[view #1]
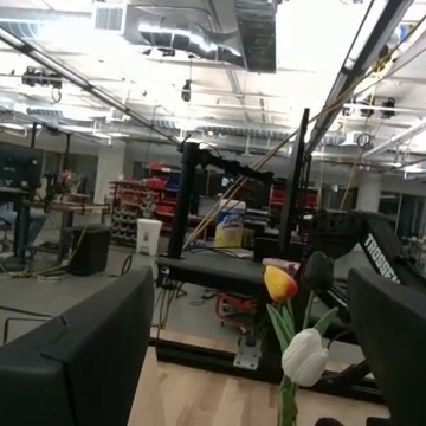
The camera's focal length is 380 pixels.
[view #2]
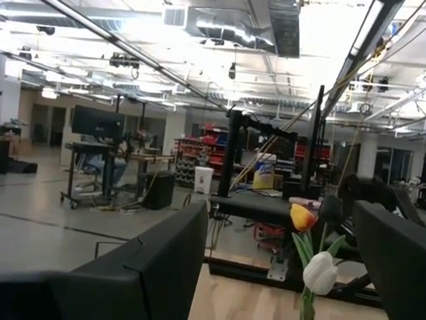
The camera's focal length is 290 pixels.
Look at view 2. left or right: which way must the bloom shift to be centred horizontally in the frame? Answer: Left.
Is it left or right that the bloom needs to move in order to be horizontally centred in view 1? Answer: Left.
